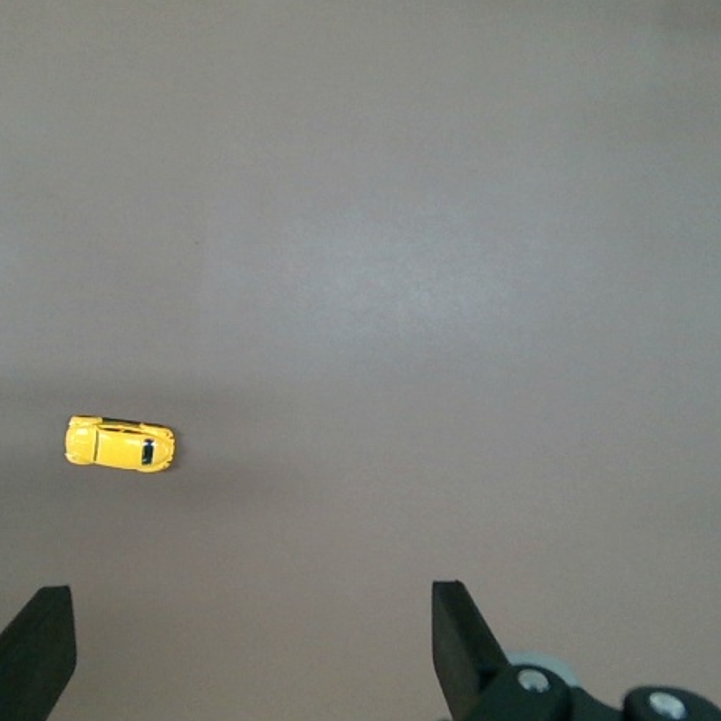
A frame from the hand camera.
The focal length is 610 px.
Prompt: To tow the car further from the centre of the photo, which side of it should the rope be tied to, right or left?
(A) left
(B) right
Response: A

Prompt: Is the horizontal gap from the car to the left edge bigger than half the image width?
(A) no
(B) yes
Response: A

